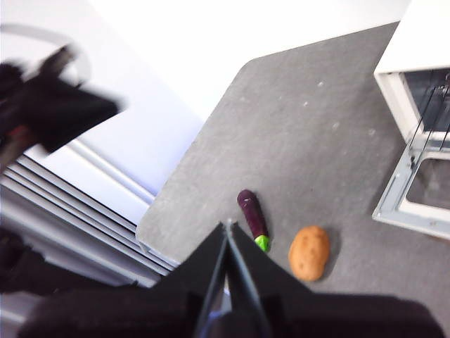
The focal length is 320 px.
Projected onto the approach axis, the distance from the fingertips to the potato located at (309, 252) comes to 32.1 centimetres.
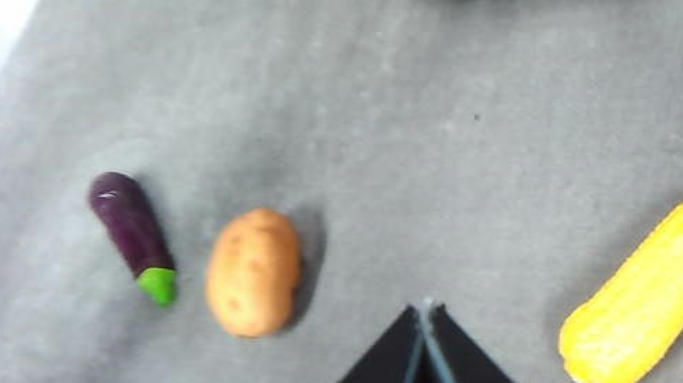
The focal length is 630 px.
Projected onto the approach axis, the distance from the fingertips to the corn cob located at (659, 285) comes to 15.4 centimetres.
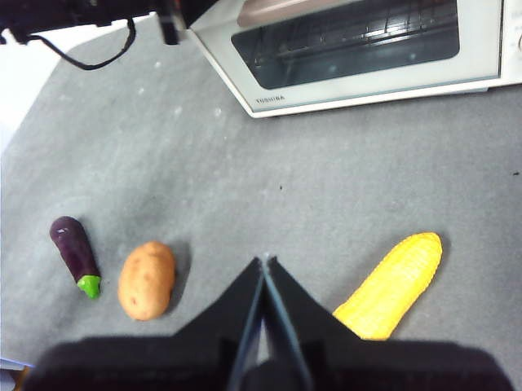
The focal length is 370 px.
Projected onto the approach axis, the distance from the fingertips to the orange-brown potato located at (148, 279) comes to 24.2 centimetres.
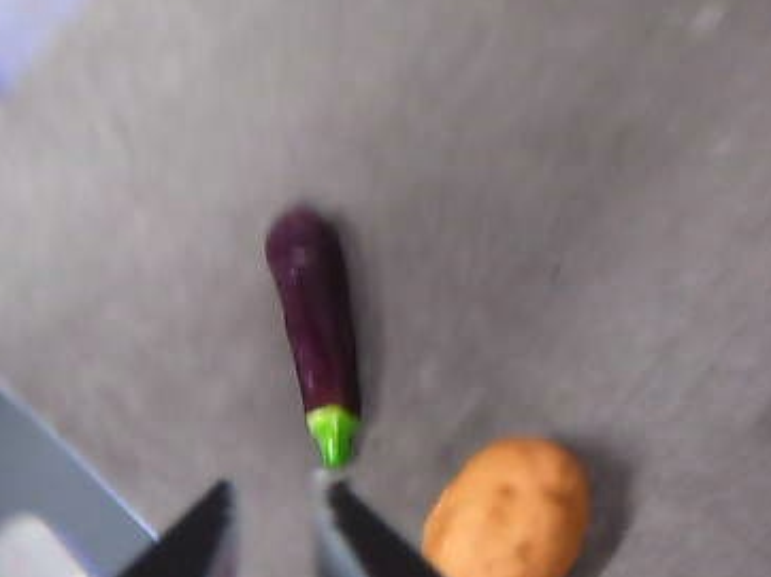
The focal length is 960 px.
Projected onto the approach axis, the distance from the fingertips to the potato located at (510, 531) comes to 23.3 centimetres.
